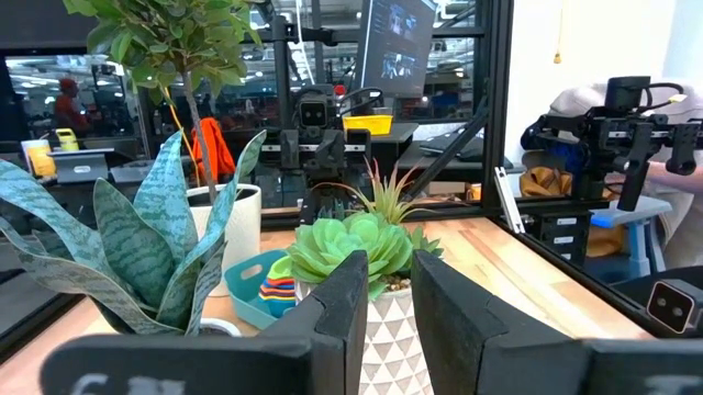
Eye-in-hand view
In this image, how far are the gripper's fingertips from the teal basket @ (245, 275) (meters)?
0.405 m

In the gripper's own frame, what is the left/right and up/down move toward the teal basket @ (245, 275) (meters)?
left by 0.157 m, down by 0.200 m

